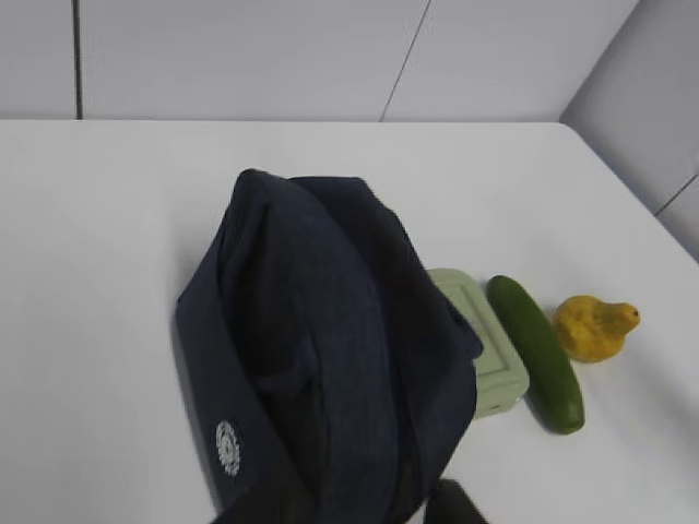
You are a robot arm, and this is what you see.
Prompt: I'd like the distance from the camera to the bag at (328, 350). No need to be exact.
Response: Around 29 cm.

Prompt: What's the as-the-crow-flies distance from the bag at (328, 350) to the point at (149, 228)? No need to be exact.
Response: They're about 28 cm apart.

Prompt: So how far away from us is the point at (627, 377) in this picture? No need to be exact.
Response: Estimated at 56 cm.

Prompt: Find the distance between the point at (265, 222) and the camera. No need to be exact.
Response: 35 cm or so.

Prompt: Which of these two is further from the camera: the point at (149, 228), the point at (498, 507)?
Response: I think the point at (149, 228).

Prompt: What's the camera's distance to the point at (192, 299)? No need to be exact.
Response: Maybe 43 cm.

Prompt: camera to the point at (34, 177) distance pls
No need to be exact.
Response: 50 cm from the camera.

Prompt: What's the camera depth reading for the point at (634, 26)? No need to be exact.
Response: It's roughly 79 cm from the lens.

